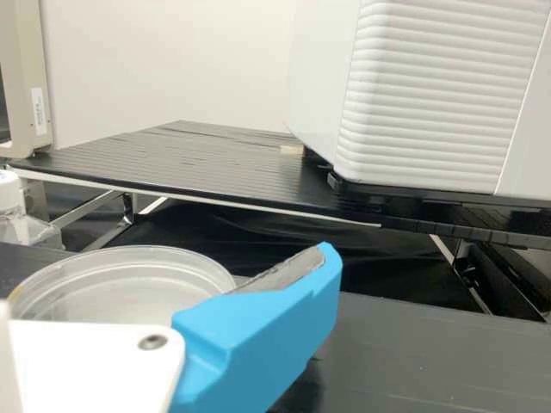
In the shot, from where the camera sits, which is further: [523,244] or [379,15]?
[523,244]

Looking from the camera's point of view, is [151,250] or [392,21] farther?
[392,21]

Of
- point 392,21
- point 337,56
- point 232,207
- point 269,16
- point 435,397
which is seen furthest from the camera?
point 269,16

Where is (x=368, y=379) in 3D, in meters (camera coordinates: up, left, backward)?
(-0.069, -0.037, -0.155)

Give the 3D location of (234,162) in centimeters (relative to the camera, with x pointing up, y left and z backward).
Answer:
(6.0, 5.6, -53.2)

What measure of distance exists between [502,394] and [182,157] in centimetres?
45.3

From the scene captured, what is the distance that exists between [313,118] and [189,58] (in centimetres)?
80.0

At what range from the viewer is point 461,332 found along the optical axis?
0.19 meters

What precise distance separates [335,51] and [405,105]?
107mm

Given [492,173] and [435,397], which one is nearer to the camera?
[435,397]

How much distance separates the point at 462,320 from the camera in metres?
0.20

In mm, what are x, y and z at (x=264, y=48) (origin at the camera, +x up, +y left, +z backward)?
(433, 29, -1072)

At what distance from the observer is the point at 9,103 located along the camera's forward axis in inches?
15.04

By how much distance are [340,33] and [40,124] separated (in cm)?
32.3

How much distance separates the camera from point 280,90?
1.10 m

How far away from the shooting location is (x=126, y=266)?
0.628 ft

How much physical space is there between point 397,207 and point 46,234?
1.073ft

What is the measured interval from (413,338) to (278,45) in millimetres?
1016

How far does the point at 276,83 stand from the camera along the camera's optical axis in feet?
3.61

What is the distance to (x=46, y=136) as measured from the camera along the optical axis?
17.06 inches

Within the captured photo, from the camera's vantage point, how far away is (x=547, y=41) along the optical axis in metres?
0.27

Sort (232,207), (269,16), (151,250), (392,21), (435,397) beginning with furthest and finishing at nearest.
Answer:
(269,16) > (232,207) > (392,21) > (151,250) > (435,397)

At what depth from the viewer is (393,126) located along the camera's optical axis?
0.29m
